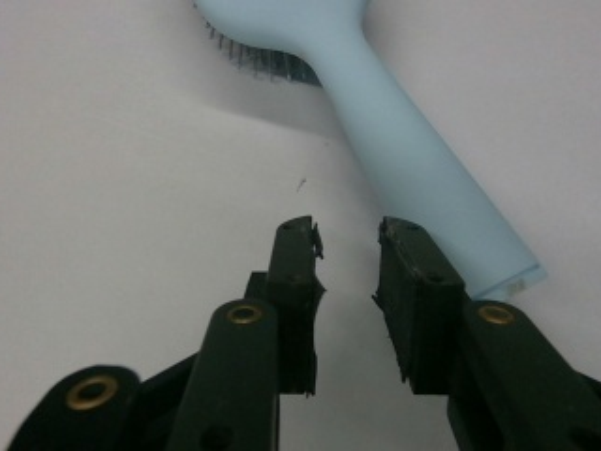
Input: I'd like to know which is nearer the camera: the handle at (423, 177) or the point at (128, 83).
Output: the handle at (423, 177)
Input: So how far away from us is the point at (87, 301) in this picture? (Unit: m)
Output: ~0.141 m
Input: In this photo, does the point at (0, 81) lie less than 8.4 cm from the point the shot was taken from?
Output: no
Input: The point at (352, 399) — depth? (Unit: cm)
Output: ~11.8 cm
